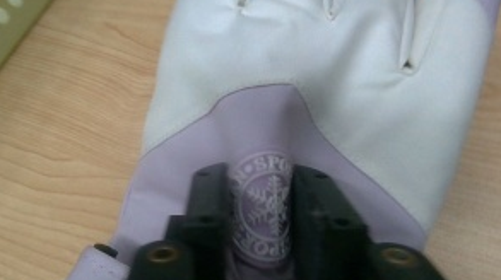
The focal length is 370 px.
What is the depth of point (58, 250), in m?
0.180
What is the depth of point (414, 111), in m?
0.115
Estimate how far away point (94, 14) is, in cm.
24.8
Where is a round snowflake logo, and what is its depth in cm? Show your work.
Position in the image: (260, 175)
Opposite edges: (261, 154), (261, 260)
Size in pixels = 260 - 154 = 106 px
Real size: about 2.8 cm
Depth = focal length * real size / size in pixels = 370 * 2.8 / 106 = 9.8 cm
